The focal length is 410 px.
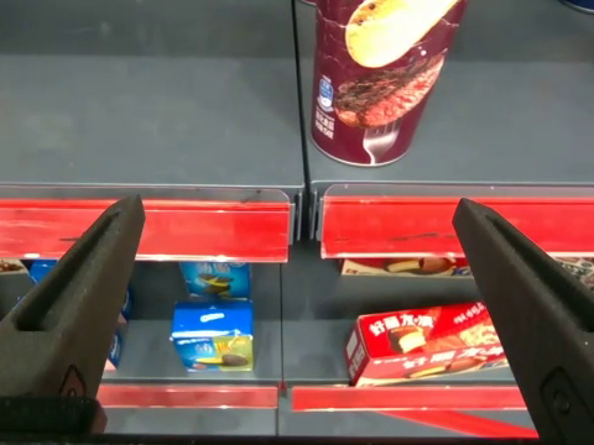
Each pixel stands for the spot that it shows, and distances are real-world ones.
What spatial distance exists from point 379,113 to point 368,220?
6.2 cm

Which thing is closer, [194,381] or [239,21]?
[239,21]

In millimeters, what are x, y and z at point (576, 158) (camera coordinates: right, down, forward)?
(170, -39, 256)

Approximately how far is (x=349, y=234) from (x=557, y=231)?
12.5cm

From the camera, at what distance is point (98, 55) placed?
31.2 centimetres

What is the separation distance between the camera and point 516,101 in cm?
29.0

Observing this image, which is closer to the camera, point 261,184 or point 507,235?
point 507,235

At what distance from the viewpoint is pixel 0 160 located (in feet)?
0.783

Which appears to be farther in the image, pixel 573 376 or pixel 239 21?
pixel 239 21

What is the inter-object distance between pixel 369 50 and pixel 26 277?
63.9 cm

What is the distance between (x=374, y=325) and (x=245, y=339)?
0.515 ft

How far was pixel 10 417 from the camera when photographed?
0.186 ft

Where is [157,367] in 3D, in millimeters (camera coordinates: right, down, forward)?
(-189, 197, 535)

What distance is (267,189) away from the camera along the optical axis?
0.759ft

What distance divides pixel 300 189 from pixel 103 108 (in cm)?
15.4

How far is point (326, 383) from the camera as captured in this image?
54.7cm

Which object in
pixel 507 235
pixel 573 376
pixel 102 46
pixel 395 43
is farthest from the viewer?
pixel 102 46

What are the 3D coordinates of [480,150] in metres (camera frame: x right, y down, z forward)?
(0.113, -0.045, 0.258)

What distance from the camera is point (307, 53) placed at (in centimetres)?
32.1

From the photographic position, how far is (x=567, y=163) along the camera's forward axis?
25.4cm

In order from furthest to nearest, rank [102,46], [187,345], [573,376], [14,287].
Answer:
[14,287] → [187,345] → [102,46] → [573,376]

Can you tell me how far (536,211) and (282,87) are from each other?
18.2 cm

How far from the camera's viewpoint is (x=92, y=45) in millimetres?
320
